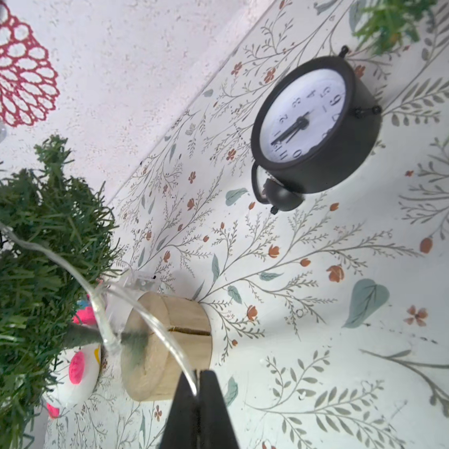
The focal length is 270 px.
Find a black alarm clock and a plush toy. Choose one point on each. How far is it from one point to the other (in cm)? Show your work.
Black alarm clock: at (317, 120), depth ≈ 20.0 cm
Plush toy: at (78, 370), depth ≈ 38.3 cm
Gap across the image ≈ 36.9 cm
Depth gap = 38.3 - 20.0 = 18.3 cm
Straight-line distance = sqrt(gap across the image^2 + depth gap^2) = sqrt(36.9^2 + 18.3^2) = 41.2 cm
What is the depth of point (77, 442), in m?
0.427
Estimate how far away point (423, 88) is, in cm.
17.6
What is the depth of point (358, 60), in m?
0.220
